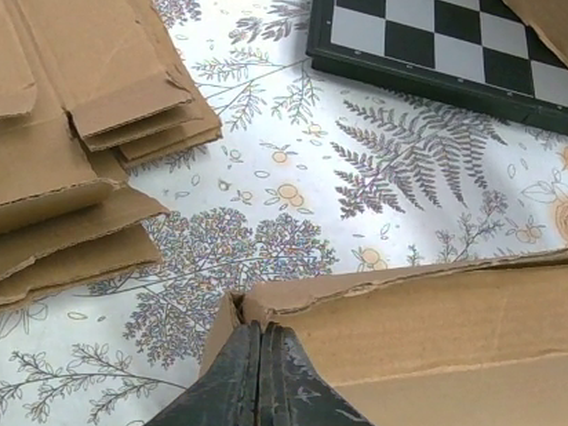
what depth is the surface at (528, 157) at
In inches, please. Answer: 15.9in
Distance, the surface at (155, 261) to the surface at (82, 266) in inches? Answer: 1.3in
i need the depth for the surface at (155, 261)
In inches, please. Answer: 10.5in
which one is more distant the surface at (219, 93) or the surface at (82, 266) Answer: The surface at (219, 93)
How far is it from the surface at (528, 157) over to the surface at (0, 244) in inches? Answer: 13.0in
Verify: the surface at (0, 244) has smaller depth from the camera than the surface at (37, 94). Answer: Yes
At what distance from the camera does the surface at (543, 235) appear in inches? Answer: 14.6in
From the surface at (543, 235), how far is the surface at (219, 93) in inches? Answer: 8.7in
